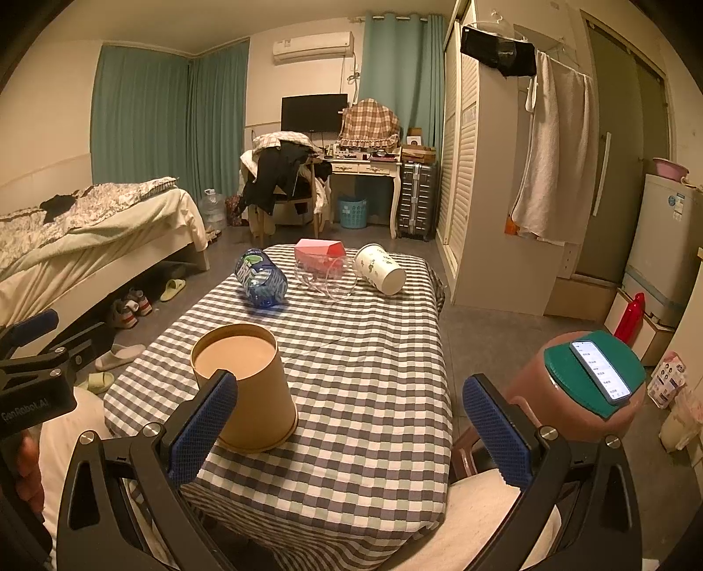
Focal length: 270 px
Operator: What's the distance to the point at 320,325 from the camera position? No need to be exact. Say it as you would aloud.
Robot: thirty-eight centimetres
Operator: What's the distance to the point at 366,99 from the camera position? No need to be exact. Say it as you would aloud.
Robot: two hundred twenty-three centimetres
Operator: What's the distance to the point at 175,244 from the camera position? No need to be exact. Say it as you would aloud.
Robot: one hundred forty centimetres
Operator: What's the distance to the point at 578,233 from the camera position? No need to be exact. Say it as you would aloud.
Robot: one hundred six centimetres
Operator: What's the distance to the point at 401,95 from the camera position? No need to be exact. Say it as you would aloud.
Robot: two hundred sixteen centimetres
